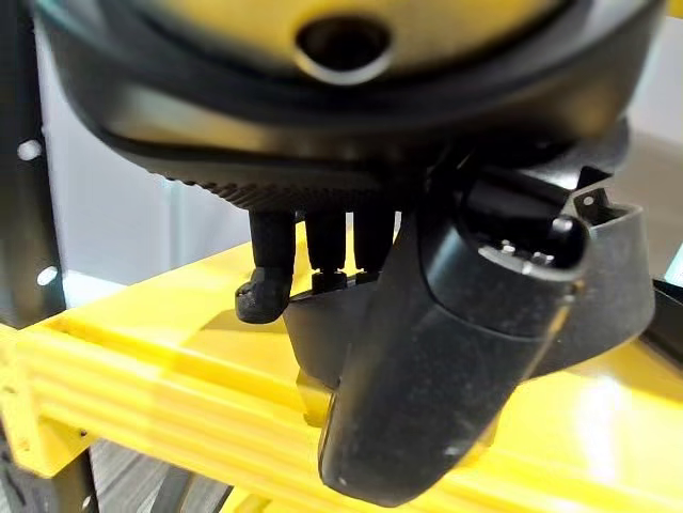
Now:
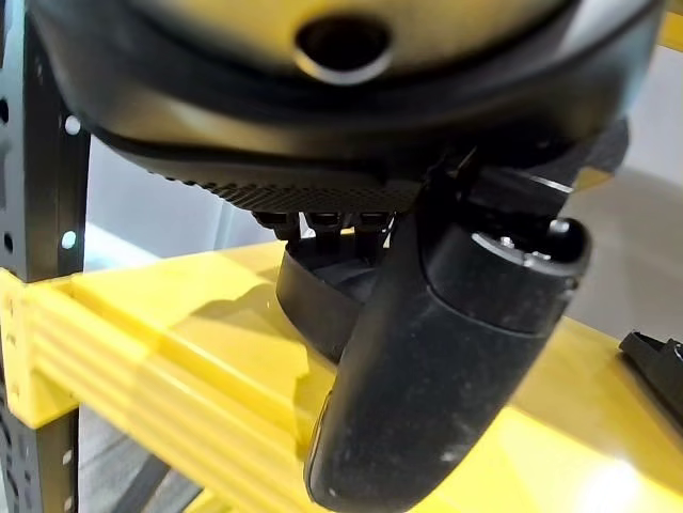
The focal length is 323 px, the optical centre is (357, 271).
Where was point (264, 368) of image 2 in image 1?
[283, 362]
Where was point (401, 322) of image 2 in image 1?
on the gripper
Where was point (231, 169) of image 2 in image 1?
on the gripper
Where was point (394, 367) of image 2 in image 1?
on the gripper
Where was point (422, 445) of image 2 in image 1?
on the gripper
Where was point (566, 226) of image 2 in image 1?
on the gripper
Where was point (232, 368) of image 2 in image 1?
[254, 368]
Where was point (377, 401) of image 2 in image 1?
on the gripper
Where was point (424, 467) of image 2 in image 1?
on the gripper
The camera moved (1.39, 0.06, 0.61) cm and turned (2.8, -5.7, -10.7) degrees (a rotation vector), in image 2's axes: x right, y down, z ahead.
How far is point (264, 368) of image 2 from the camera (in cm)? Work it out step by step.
Same point in image 1: (283, 362)
Lens distortion: small
With the camera's turn undone = (283, 362) rotated by (-2.8, 5.7, 10.7) degrees = (298, 365)
Parallax in x = 298 - 264 = 34 px
Pixels from centre = 298 - 357 = -59 px
Depth = (focal length * move right - pixels from centre * move ahead) / parallax = (323 * 1.39 - (-59) * 0.61) / 34 = (448.97 - (-35.99)) / 34 = 484.96 / 34 = 14.3 cm
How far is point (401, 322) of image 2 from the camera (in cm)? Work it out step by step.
Same point in image 1: it moves with the camera, so can't triangulate
Estimated depth ≈ 6.3 cm
